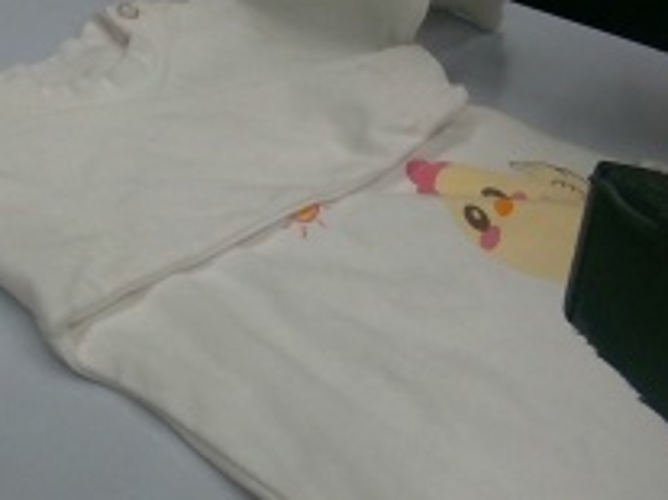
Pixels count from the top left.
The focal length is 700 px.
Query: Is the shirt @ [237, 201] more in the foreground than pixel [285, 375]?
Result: no
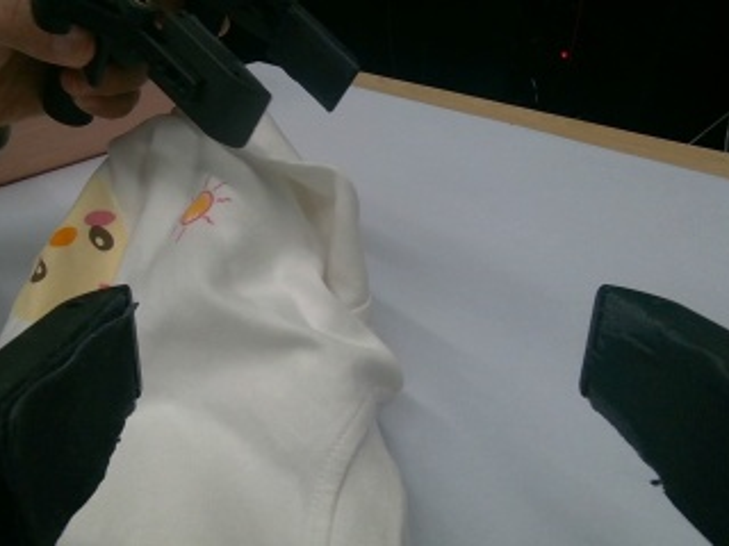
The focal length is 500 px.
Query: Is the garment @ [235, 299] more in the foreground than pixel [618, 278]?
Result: yes
